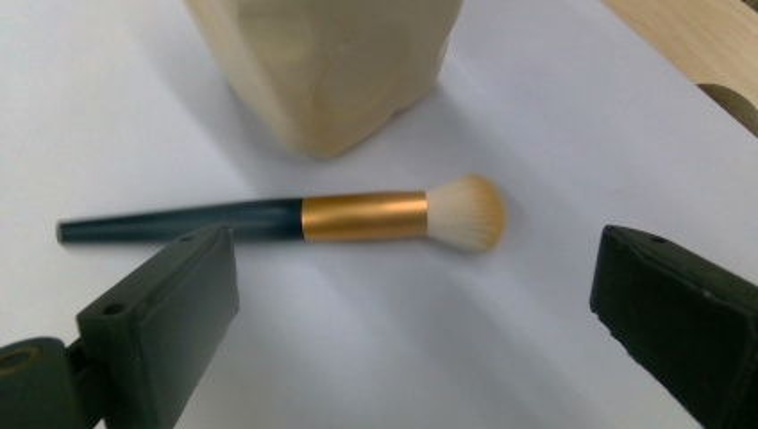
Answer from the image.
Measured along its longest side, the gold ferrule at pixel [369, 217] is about 4 centimeters.
